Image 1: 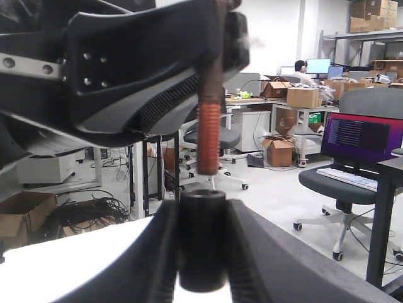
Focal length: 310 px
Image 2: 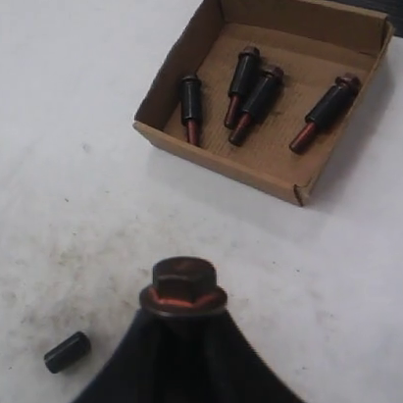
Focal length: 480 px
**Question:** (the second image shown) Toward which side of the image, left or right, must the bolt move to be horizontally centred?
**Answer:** left

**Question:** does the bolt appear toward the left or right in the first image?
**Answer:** left

